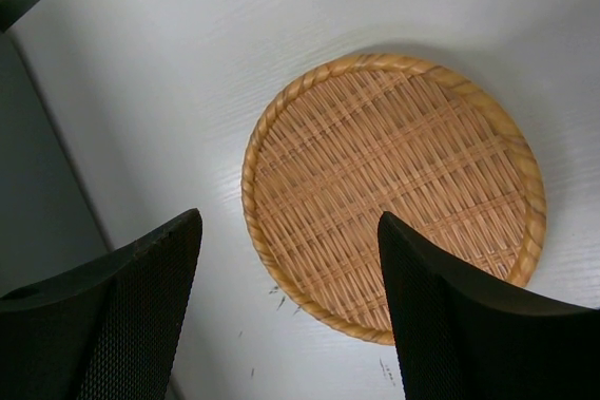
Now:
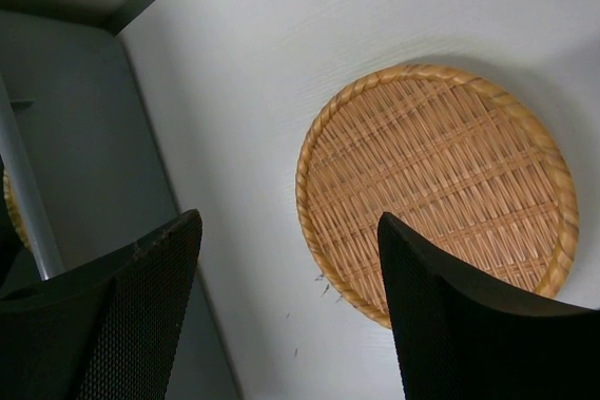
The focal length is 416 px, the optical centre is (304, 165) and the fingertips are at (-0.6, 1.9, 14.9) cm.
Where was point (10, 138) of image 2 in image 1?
out of view
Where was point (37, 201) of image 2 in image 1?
out of view
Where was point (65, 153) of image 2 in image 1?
out of view
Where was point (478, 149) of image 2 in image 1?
[439, 141]
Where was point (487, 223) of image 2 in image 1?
[452, 217]
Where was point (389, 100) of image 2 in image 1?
[342, 94]
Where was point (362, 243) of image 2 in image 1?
[320, 250]
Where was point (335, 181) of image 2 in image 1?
[286, 185]
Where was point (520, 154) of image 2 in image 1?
[483, 144]
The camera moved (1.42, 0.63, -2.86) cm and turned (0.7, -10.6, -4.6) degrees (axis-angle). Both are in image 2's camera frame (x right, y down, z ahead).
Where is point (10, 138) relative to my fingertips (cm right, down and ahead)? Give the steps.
Same point in image 1: out of view, so can't triangulate
Depth by eye ≈ 30.0 cm
Right of the camera ≈ -21.6 cm
Down from the camera ≈ -2.0 cm
From the fingertips = (right, down, depth) - fingertips = (-21.6, -2.0, 30.0) - (-0.6, 1.9, 14.9) = (-21.0, -3.9, 15.1) cm
If I closed now, would that point be between the fingertips? no
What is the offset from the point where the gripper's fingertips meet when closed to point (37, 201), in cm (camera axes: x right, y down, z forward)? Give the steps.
Same point in image 1: out of view, so can't triangulate
Depth by eye ≈ 30.4 cm
Right of the camera ≈ -19.8 cm
Down from the camera ≈ 2.6 cm
From the fingertips = (right, down, depth) - fingertips = (-19.8, 2.6, 30.4) - (-0.6, 1.9, 14.9) = (-19.2, 0.7, 15.5) cm
If I closed now, would that point be between the fingertips? no
